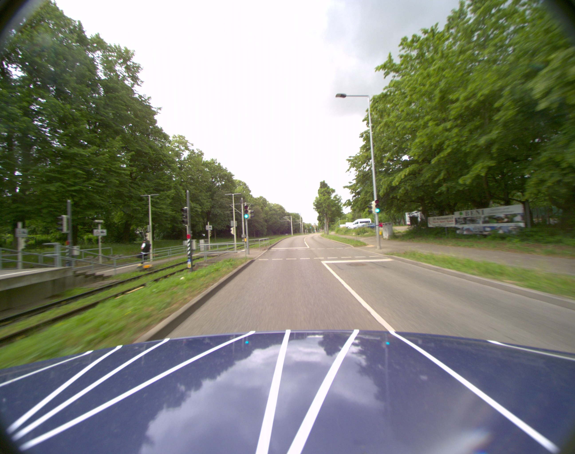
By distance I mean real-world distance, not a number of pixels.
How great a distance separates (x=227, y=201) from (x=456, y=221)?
3423cm

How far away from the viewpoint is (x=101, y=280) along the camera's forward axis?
948cm

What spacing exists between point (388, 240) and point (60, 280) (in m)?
20.6

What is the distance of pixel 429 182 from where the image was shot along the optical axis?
12.0 meters

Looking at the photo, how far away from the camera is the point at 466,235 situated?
508 inches

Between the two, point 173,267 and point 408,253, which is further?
point 173,267

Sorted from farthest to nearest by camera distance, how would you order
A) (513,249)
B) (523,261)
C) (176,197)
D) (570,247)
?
1. (176,197)
2. (513,249)
3. (570,247)
4. (523,261)

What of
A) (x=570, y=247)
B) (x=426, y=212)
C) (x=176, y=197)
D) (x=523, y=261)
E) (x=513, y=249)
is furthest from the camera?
(x=176, y=197)

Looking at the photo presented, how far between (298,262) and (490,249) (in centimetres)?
928

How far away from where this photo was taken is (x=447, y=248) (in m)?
11.5

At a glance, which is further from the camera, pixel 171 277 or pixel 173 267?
pixel 173 267

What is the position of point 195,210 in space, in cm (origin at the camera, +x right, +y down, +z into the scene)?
(-1449, -287, 3126)

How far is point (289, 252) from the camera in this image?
1547cm

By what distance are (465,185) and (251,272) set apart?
11.0 meters

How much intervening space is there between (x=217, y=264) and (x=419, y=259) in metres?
9.57

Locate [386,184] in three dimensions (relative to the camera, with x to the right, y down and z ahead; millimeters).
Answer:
(6154, -2850, 12755)

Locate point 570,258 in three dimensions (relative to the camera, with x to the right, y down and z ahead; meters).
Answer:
(9.53, 0.98, 6.82)

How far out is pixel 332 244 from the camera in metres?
21.5

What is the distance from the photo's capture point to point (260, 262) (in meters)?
10.4

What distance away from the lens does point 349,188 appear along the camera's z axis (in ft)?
71.7

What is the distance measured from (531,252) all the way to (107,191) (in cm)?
2757

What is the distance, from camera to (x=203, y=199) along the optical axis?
114 feet

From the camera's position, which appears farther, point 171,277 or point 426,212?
point 426,212
